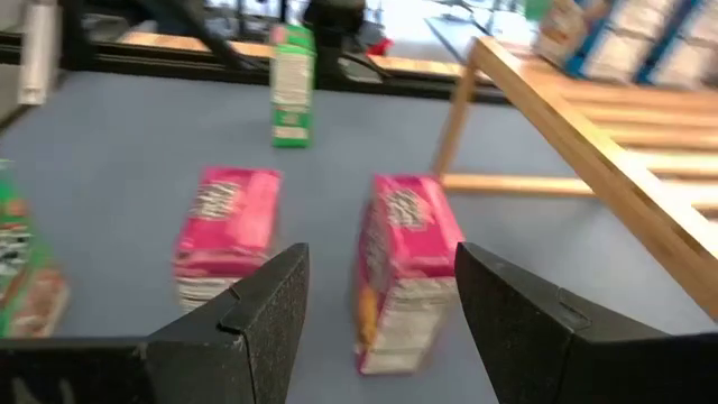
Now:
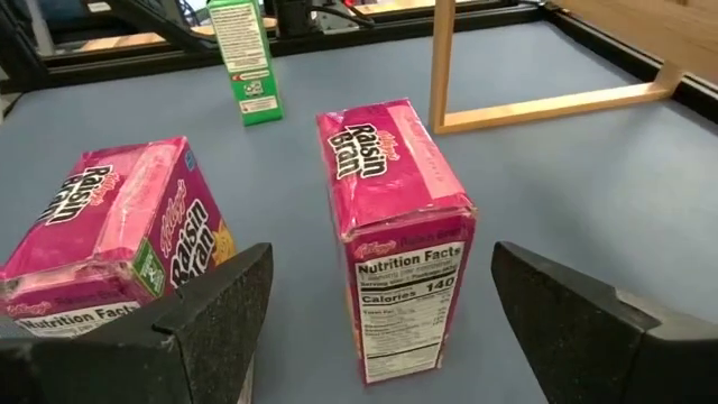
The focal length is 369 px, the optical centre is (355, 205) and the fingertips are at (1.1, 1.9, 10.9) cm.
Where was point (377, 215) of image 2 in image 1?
[416, 253]
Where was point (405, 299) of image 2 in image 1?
[414, 309]
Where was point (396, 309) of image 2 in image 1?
[406, 316]
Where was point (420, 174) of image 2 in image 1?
[443, 232]
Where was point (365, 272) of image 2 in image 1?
[398, 286]
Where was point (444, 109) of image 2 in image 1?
[445, 169]
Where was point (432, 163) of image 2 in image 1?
[451, 227]
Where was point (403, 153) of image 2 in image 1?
[433, 216]
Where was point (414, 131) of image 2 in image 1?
[440, 203]
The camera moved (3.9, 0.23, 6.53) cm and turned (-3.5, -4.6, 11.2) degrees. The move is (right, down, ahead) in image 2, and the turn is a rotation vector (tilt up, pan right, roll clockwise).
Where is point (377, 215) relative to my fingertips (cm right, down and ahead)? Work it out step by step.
Same point in image 1: (416, 253)
Lens distortion: small
Without the rotation = (416, 253) rotated by (3.5, 4.6, -11.2) degrees = (452, 215)
Parallax in x = 452 - 377 = 75 px
Pixels from centre = 452 - 355 = 97 px
Depth = (focal length * move right - pixels from centre * move ahead) / parallax = (369 * 3.9 - 97 * 6.53) / 75 = (1439.1 - 633.41) / 75 = 805.69 / 75 = 10.7 cm
Right of the camera = (x - centre x) * depth / focal length = (377 - 355) * 10.7 / 369 = 0.6 cm
Down from the camera = (y - centre y) * depth / focal length = (215 - 205) * 10.7 / 369 = 0.3 cm
Offset = (right, down, depth) - fingertips = (0.6, 0.3, 10.7) - (1.1, 1.9, 10.9) = (-0.5, -1.6, -0.2) cm
Would closing now pinch that exact spot? maybe
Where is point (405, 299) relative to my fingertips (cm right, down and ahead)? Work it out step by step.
Same point in image 1: (414, 309)
Lens distortion: small
Without the rotation = (414, 309) rotated by (3.5, 4.6, -11.2) degrees = (461, 271)
Parallax in x = 461 - 405 = 56 px
Pixels from centre = 461 - 355 = 106 px
Depth = (focal length * move right - pixels from centre * move ahead) / parallax = (369 * 3.9 - 106 * 6.53) / 56 = (1439.1 - 692.18) / 56 = 746.92 / 56 = 13.3 cm
Right of the camera = (x - centre x) * depth / focal length = (405 - 355) * 13.3 / 369 = 1.8 cm
Down from the camera = (y - centre y) * depth / focal length = (299 - 205) * 13.3 / 369 = 3.4 cm
Offset = (right, down, depth) - fingertips = (1.8, 3.4, 13.3) - (1.1, 1.9, 10.9) = (0.7, 1.5, 2.4) cm
Would closing now pinch that exact spot? no
